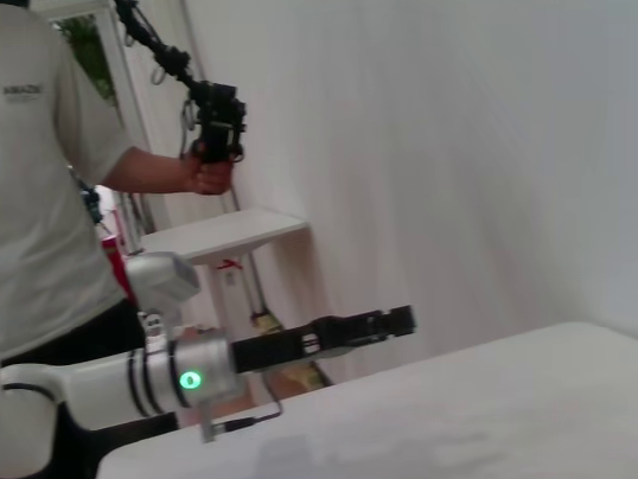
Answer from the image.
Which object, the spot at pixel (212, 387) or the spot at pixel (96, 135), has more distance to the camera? spot at pixel (96, 135)
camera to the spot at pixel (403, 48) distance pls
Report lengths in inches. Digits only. 46.9
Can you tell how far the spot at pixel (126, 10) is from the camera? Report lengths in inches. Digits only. 47.6
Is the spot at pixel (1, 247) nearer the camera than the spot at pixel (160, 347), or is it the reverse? spot at pixel (160, 347)
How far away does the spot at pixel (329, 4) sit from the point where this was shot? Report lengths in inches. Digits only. 57.7
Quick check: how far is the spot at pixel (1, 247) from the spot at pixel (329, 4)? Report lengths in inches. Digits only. 31.2
